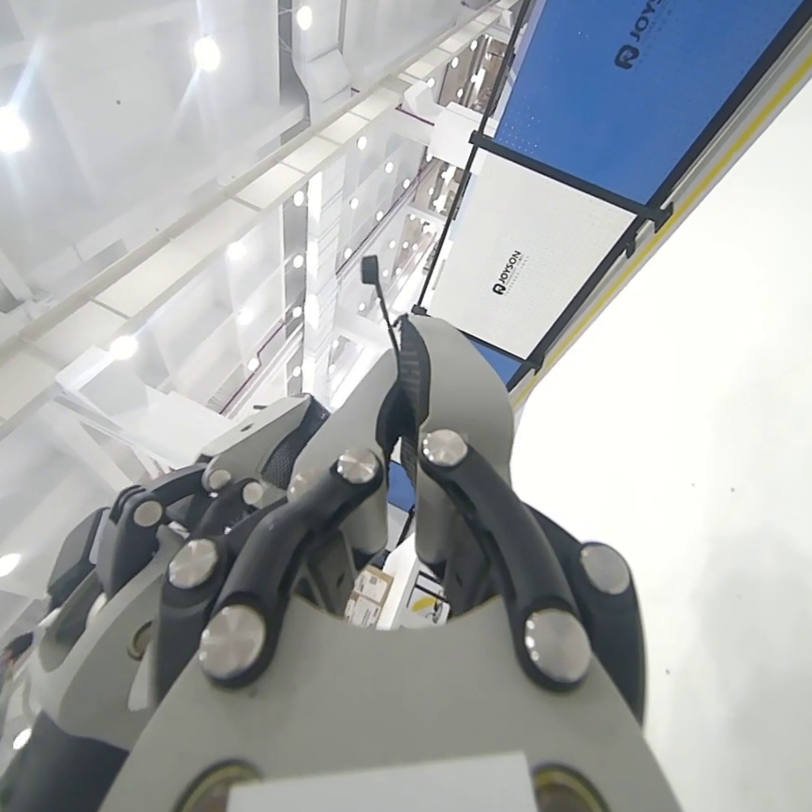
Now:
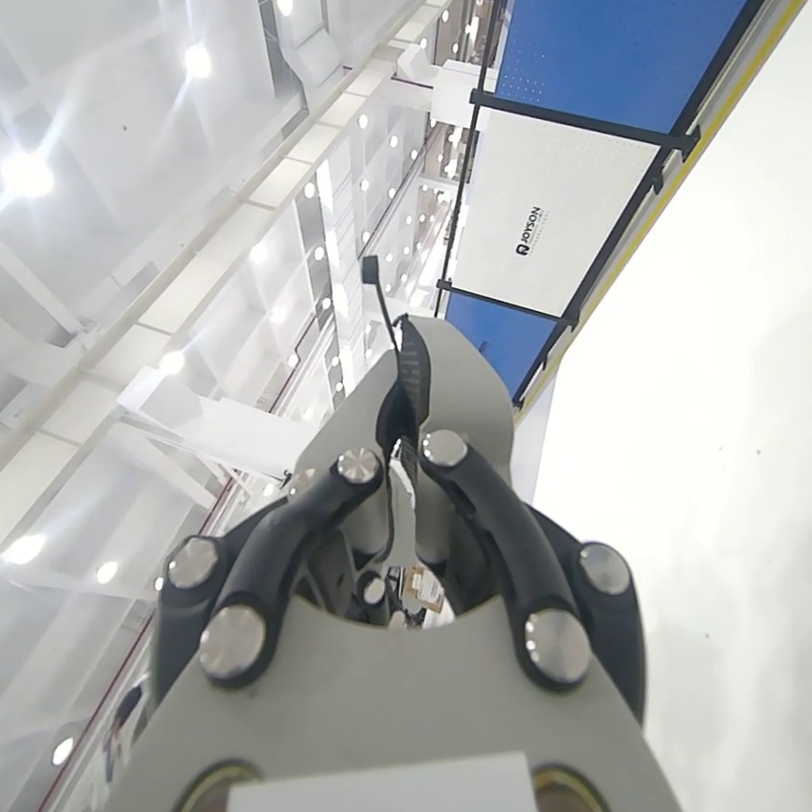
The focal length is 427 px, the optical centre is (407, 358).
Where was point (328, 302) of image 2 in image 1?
[299, 310]
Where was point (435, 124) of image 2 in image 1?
[430, 158]
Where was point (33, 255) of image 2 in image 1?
out of view
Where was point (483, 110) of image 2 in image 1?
[480, 153]
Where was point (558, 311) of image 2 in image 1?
[524, 353]
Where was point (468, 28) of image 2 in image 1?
[474, 78]
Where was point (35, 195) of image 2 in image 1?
[10, 151]
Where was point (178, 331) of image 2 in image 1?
[136, 315]
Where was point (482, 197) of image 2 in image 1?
[467, 234]
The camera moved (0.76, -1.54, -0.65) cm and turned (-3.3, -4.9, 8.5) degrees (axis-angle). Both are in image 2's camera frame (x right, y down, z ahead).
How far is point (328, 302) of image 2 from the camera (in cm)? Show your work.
Same point in image 1: (299, 310)
Lens distortion: small
With the camera's turn undone = (299, 310) rotated by (3.3, 4.9, -8.5) degrees = (329, 300)
Disparity in y = 300 − 302 = -2 px, too small to triangulate
Depth ≈ 977.5 cm
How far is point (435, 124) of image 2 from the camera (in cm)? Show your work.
Same point in image 1: (430, 158)
Lens distortion: small
With the camera's turn undone = (430, 158) rotated by (3.3, 4.9, -8.5) degrees = (435, 122)
Disparity in y = 122 − 124 = -2 px, too small to triangulate
Depth ≈ 1026.6 cm
